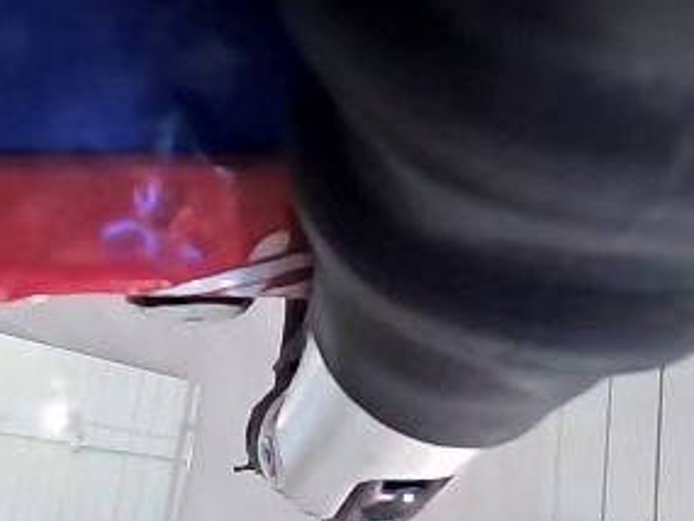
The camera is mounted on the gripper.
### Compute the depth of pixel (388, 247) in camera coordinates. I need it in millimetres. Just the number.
76

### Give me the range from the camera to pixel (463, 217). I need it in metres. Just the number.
0.071

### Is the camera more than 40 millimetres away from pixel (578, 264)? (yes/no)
Yes.

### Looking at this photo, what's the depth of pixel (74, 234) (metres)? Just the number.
0.088

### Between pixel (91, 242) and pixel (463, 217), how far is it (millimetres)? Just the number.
45

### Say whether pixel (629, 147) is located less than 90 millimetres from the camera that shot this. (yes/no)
Yes.

